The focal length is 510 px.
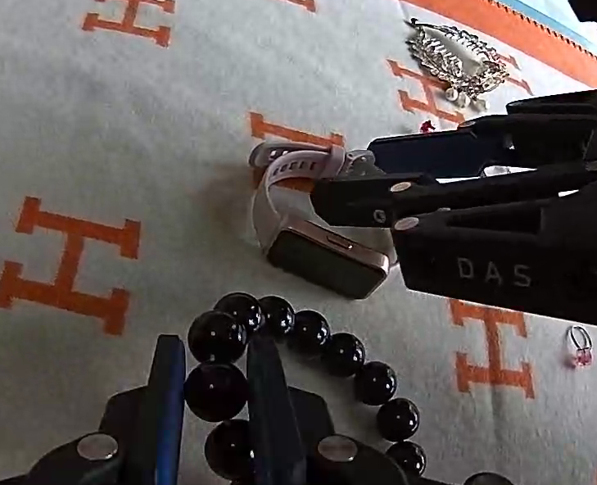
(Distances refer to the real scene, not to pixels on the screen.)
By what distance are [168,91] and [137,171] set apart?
49 millimetres

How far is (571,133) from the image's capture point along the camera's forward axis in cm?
15.8

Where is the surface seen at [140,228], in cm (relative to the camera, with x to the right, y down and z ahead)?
(-5.7, -0.5, 17.6)

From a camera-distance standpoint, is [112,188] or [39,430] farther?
[112,188]

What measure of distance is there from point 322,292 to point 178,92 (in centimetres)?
10.9

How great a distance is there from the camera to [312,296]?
186mm

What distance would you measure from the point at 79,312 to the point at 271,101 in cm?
13.4

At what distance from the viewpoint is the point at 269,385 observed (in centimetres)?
9.8

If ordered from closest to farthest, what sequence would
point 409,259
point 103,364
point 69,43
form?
1. point 409,259
2. point 103,364
3. point 69,43

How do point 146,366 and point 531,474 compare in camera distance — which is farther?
point 531,474

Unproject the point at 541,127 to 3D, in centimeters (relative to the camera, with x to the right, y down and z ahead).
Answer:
(9.1, -4.0, 16.6)

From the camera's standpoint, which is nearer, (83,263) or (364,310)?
(83,263)

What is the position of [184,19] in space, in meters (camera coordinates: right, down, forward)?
(-0.058, -0.119, 0.246)

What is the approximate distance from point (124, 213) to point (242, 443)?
0.328ft

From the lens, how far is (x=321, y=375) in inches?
6.66

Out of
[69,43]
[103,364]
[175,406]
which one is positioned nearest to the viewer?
[175,406]

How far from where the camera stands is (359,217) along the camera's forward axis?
17.7cm

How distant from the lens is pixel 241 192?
19.9 cm

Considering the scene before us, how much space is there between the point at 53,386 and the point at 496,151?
17.5cm

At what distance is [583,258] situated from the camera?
9.4 cm

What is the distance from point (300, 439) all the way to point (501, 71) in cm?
31.2

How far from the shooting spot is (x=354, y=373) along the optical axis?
0.17 meters

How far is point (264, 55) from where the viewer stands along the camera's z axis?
249 millimetres
